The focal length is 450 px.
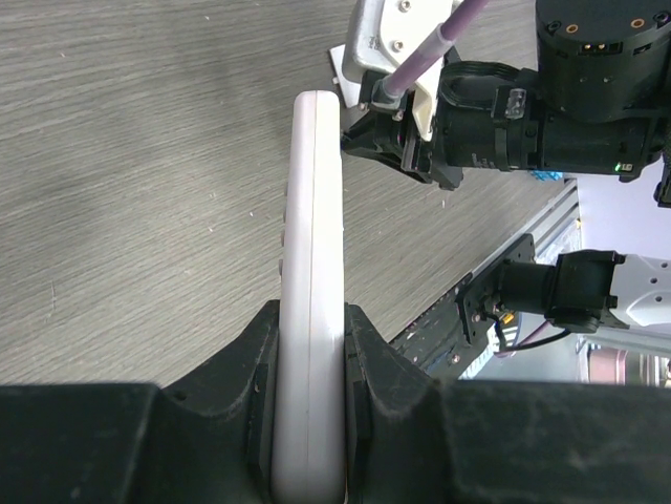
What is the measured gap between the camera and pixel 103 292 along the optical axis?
0.838 feet

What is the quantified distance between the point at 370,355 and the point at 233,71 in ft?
0.878

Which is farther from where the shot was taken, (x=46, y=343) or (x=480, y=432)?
(x=46, y=343)

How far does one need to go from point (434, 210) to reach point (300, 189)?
375 mm

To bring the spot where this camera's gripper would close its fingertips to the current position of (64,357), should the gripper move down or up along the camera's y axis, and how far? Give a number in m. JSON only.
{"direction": "down", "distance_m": 0.040}

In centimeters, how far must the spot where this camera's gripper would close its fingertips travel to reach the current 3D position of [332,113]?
6.6

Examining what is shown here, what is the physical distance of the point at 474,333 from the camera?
557 millimetres

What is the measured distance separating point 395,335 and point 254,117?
0.253m

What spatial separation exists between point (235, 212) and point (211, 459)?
10.65 inches

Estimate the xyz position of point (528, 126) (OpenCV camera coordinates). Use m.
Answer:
(0.108, -0.070, 0.258)

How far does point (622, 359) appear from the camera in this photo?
2.837ft

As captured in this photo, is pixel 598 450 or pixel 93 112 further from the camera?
pixel 93 112

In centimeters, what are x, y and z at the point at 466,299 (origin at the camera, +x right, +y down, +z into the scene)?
(15.1, 5.6, 53.3)

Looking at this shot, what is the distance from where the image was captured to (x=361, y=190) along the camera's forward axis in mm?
407

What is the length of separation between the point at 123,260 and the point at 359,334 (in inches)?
7.98

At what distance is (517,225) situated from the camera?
63.9cm

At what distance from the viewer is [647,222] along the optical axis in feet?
2.423

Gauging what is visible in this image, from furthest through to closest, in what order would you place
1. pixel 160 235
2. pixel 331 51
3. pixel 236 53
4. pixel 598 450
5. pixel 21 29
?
pixel 331 51 > pixel 236 53 > pixel 160 235 > pixel 21 29 > pixel 598 450

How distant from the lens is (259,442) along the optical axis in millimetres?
82

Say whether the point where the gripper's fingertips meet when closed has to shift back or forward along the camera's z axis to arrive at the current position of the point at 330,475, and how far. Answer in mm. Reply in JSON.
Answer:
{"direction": "back", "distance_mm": 57}

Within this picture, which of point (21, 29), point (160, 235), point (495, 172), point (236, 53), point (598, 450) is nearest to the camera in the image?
point (598, 450)

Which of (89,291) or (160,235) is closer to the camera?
(89,291)

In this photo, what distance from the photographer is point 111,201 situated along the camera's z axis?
0.256 meters

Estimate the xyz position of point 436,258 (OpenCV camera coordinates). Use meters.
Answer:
(0.110, 0.007, 0.499)

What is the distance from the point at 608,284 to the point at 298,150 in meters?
0.450

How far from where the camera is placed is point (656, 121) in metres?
0.224

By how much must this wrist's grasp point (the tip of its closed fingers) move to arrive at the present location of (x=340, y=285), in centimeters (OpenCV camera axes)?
(1.0, -1.0, -3.0)
